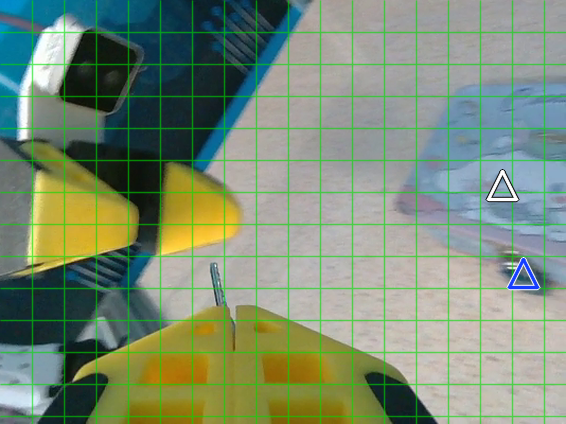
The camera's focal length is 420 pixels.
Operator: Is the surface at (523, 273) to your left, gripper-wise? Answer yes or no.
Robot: No
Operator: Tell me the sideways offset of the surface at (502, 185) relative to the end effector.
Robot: It comes to 193 mm right.
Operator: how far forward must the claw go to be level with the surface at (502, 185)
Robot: Estimated 191 mm.
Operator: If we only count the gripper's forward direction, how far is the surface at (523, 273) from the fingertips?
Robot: Looks like 164 mm.
